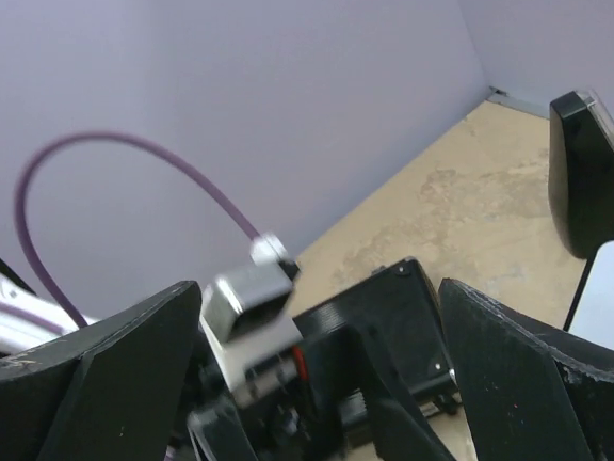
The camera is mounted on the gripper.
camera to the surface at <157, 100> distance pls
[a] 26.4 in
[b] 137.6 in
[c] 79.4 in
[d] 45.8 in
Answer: a
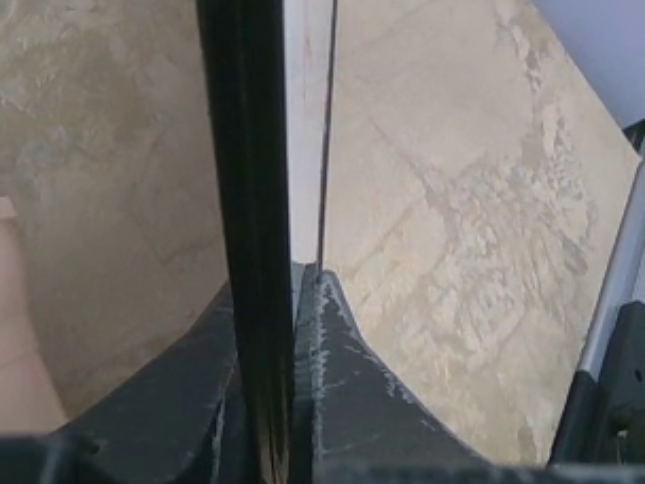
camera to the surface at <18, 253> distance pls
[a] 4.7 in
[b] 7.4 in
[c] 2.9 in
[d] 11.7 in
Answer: b
